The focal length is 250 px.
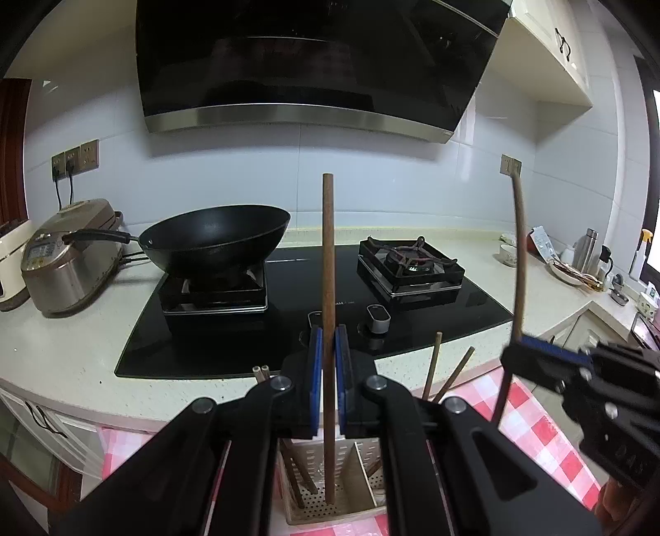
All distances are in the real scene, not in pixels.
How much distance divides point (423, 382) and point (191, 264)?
391 mm

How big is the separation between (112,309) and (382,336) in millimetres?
571

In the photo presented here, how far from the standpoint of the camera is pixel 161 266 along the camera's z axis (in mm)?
367

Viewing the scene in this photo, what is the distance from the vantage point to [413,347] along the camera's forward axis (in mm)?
397

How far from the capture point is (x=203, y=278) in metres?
0.399

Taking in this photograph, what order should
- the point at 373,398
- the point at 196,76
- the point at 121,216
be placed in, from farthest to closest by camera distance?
the point at 121,216, the point at 196,76, the point at 373,398

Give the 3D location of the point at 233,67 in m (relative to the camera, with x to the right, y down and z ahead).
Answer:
(-0.217, -0.462, 0.408)

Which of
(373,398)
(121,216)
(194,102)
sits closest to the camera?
(373,398)

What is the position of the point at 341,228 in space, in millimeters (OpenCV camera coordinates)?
(43, -143, 838)

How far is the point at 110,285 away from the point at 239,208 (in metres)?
0.416

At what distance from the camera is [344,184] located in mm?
777

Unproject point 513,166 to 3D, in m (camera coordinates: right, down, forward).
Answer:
(0.882, -0.503, 0.901)

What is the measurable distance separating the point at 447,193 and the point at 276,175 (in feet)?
2.117

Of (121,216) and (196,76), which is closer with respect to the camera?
(196,76)

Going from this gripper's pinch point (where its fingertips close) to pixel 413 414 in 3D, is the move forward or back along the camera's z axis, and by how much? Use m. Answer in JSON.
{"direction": "back", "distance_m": 0.066}

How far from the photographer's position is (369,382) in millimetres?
80

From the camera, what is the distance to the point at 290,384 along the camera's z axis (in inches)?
3.15

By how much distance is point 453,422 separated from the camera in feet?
0.188

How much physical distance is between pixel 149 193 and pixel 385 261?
0.718 metres

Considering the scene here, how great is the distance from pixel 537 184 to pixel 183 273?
1525 mm

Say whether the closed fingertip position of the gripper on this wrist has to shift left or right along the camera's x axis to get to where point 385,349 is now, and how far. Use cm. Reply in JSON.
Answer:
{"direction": "right", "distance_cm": 9.1}

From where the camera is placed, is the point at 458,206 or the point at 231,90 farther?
the point at 458,206

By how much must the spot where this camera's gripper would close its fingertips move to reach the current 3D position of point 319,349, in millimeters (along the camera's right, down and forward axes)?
(-4, -2, -27)

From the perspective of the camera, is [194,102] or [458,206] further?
[458,206]

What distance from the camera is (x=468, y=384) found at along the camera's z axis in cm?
42.2

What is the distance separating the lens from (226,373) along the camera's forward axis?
32.1 cm

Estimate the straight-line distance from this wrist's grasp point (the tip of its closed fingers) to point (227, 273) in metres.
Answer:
0.331
